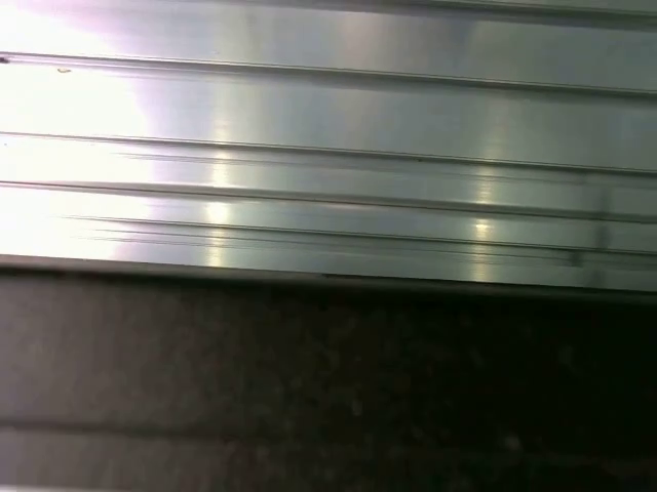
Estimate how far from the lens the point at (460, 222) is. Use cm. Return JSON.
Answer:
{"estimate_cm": 20.8}
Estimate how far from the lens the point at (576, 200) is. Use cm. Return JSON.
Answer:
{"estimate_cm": 20.7}
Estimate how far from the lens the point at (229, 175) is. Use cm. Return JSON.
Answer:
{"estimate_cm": 20.9}
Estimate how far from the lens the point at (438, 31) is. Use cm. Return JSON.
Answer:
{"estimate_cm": 20.1}
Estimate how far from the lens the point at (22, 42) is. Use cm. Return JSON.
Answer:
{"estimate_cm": 20.2}
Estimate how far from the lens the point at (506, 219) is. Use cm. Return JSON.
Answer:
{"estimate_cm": 20.8}
